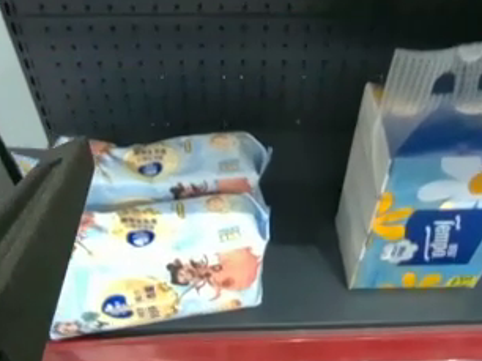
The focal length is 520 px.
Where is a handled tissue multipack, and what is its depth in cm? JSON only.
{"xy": [419, 226], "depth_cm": 45.9}
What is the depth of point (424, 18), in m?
0.585
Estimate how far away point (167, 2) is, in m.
0.562
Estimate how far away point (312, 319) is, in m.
0.517
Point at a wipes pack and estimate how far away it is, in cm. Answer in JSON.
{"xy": [164, 265], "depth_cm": 44.3}
